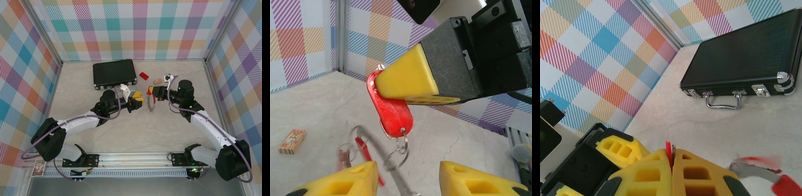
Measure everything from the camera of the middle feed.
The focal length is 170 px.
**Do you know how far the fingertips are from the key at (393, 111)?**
4.0 centimetres

